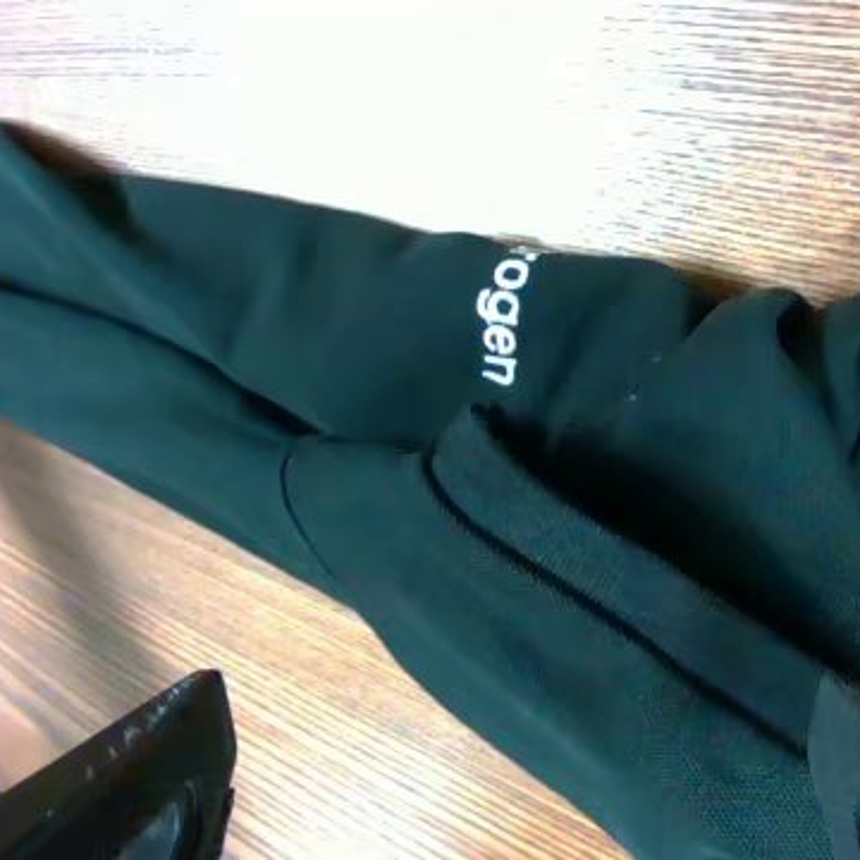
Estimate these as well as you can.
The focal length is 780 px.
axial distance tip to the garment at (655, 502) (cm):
7
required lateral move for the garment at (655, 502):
right
